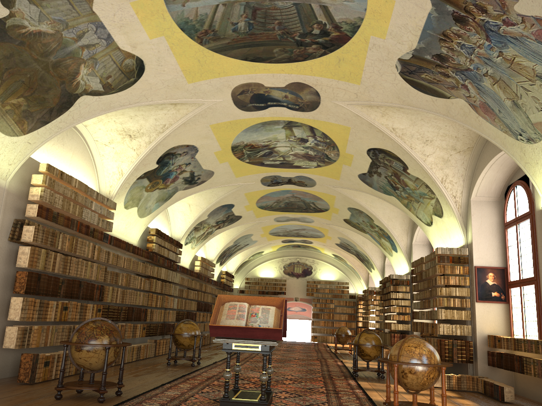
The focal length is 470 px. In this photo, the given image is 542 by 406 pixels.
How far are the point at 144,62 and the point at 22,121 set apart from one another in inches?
112

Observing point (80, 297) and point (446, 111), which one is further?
point (80, 297)

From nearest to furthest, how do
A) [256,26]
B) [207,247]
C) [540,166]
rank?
[540,166] → [256,26] → [207,247]

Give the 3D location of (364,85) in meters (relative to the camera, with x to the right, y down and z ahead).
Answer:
(2.25, -3.05, 11.25)

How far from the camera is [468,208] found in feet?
45.2

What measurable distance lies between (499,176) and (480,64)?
5.30 metres

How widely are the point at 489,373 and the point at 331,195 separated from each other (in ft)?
35.3

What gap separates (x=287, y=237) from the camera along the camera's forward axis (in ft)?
112

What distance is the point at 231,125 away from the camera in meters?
14.5

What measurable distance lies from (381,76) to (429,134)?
9.77 ft

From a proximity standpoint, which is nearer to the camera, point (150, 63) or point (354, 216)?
point (150, 63)

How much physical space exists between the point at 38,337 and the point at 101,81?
231 inches

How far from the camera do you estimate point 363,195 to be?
20.2 m

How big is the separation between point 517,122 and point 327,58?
419cm

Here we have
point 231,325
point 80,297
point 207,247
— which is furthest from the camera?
point 207,247

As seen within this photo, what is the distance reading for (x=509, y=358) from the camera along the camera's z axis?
36.9ft

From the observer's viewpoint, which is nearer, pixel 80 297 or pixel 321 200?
pixel 80 297

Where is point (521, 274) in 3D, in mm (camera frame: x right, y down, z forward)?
(6488, 1614, 12149)

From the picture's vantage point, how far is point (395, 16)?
8553mm

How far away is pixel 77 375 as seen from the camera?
1140 cm

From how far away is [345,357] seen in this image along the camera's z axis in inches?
873

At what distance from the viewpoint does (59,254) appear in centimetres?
1127

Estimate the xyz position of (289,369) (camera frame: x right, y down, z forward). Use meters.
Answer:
(0.61, 5.10, 15.24)
